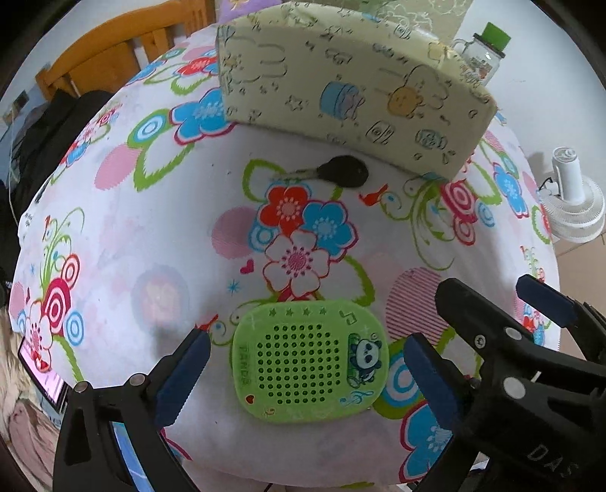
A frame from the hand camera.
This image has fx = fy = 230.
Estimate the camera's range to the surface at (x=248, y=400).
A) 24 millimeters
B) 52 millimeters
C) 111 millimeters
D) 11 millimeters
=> C)
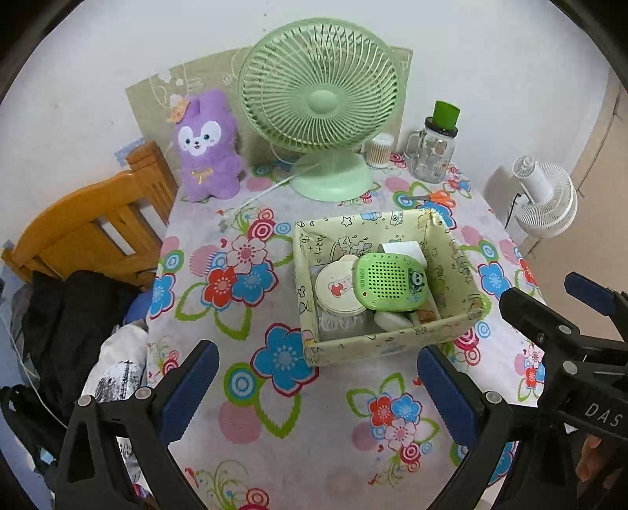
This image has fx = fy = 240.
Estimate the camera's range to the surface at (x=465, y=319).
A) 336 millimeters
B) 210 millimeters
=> B)
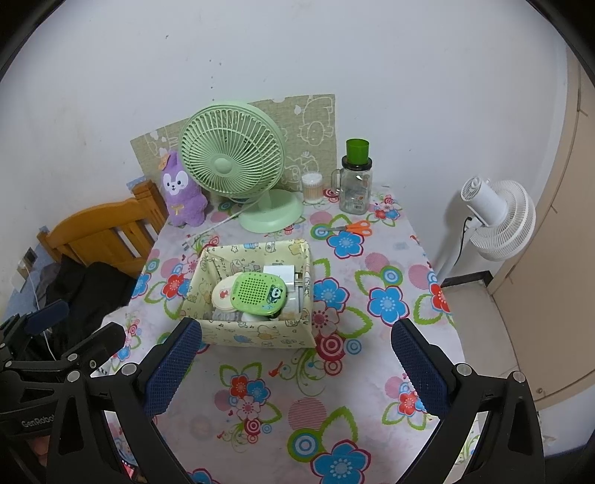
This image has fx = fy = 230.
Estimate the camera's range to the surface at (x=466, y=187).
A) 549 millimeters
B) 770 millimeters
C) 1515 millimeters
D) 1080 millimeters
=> A)
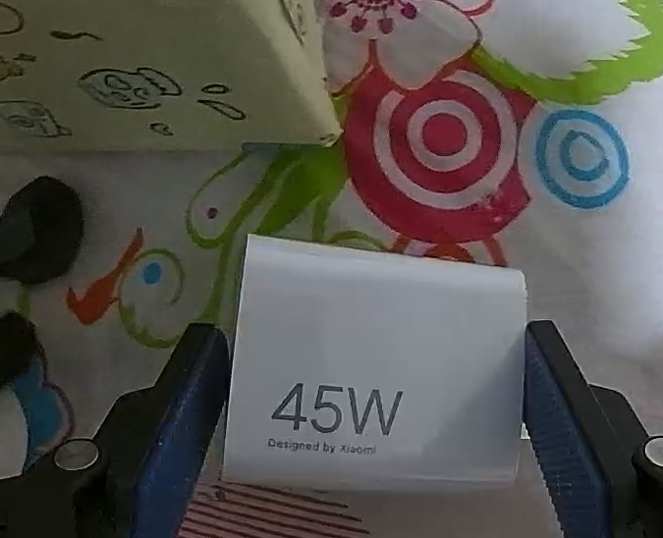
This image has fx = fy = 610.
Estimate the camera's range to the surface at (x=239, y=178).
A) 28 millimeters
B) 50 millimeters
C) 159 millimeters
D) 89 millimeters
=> C)
